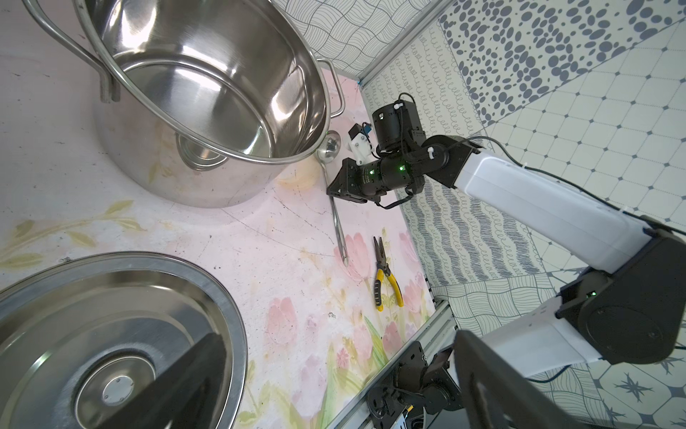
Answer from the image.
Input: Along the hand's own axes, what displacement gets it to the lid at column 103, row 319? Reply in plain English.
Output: In the gripper's own frame, the offset from the fingertips to the lid at column 103, row 319 is 24.3 cm to the left, 11.9 cm down and 11.1 cm forward.
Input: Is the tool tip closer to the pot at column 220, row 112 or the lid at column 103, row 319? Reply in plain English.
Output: Of the pot at column 220, row 112 and the lid at column 103, row 319, the one with less distance to the fingertips is the lid.
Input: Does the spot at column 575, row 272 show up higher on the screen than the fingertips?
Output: Yes.
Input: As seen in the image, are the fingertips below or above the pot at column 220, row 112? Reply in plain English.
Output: In the image, the fingertips are below the pot at column 220, row 112.
